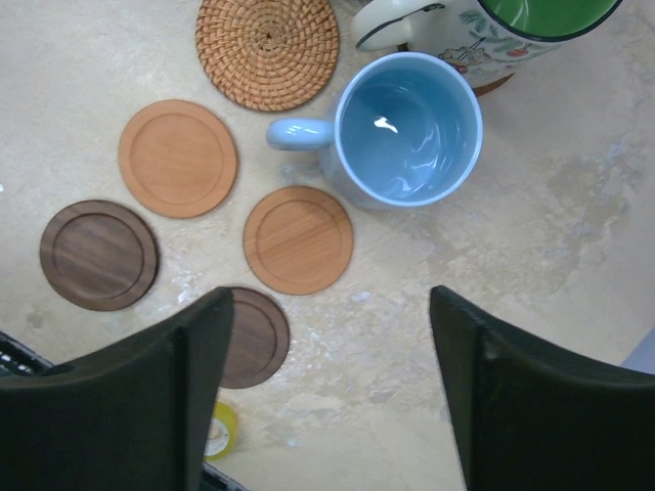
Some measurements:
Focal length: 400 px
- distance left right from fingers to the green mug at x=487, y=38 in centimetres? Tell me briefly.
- Best guess: 8.7cm to the right.
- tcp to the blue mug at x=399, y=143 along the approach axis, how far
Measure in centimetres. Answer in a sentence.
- That'd be 18.8cm.
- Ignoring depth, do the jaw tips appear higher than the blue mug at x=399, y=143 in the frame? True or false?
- False.
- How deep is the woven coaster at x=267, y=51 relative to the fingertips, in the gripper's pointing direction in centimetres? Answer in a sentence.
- I'd say 23.1cm.
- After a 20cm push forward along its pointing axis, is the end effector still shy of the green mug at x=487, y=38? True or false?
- false
